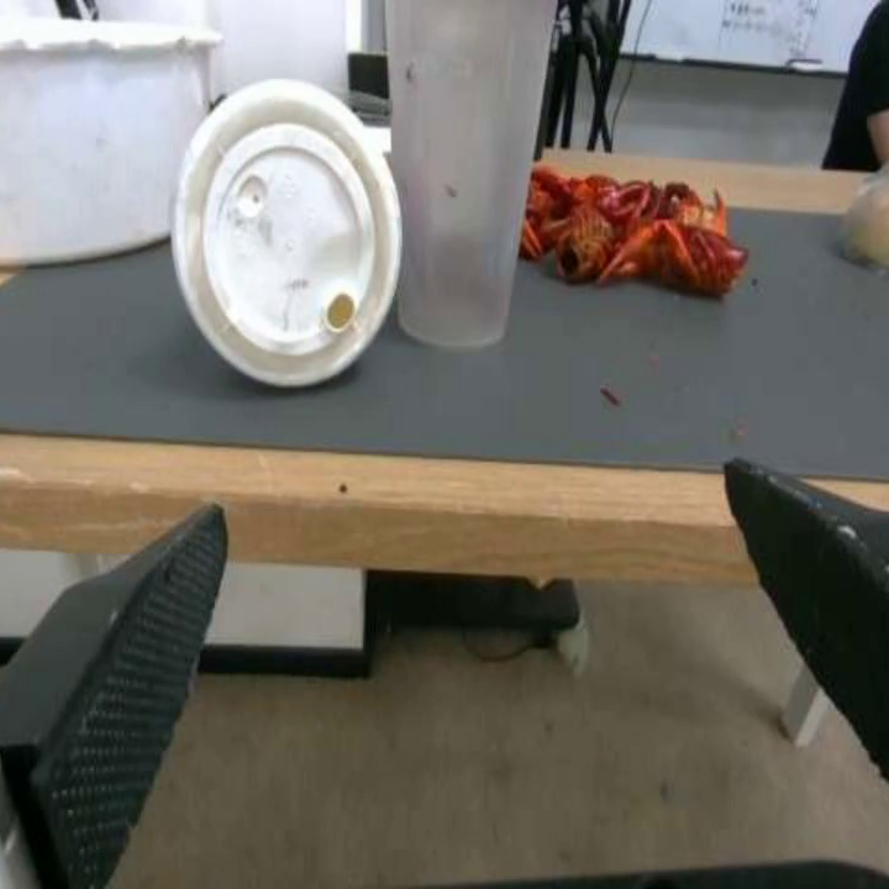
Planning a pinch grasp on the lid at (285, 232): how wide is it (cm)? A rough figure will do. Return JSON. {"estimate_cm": 9}
